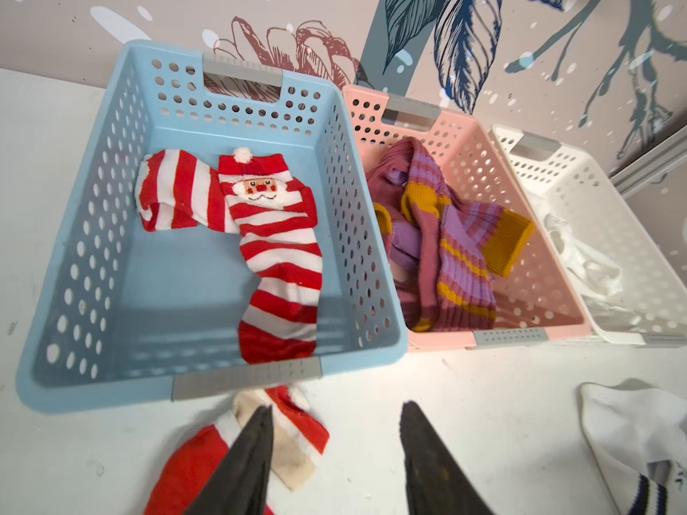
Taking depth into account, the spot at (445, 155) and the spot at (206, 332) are 40.3 cm apart.
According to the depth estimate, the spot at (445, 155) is 45.2 cm from the camera.
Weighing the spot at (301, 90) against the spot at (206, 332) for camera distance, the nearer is the spot at (206, 332).
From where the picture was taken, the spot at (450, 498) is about 6.2 cm away.
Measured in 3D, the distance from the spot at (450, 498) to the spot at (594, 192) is 57.4 cm.
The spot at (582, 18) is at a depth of 40.7 cm.
